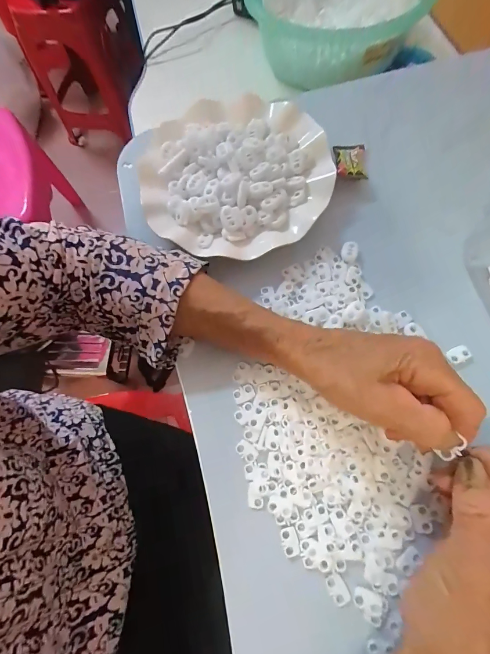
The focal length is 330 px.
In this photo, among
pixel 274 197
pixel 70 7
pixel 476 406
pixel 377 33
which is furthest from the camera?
pixel 70 7

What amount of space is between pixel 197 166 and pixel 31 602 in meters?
0.38

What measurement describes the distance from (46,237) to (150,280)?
0.09 m

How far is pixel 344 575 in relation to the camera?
0.23 metres

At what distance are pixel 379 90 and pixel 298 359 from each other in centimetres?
33.2

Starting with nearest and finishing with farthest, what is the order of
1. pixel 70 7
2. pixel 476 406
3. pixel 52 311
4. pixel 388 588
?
pixel 476 406 < pixel 388 588 < pixel 52 311 < pixel 70 7

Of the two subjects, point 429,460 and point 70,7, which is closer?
point 429,460

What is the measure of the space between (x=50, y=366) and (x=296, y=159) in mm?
818

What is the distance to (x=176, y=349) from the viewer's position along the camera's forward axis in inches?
11.32

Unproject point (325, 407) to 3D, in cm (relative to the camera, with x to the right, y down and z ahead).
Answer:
(6.3, 6.3, 25.8)

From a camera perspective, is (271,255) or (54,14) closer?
(271,255)

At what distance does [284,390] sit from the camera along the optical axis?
0.27 meters

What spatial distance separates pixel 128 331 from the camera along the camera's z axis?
279 mm

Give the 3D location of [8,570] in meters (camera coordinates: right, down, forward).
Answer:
(-0.159, 0.163, 0.218)

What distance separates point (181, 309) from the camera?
0.25m

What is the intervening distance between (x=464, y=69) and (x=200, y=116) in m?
0.30

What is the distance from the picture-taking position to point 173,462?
48.5 cm

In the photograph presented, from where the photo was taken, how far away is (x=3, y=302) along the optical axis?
21.7cm

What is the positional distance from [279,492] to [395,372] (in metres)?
0.13

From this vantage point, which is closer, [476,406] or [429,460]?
[476,406]

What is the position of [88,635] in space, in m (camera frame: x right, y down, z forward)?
(-0.135, 0.266, 0.280)

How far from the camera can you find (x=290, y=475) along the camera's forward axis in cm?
24.9

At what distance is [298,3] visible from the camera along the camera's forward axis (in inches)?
18.78
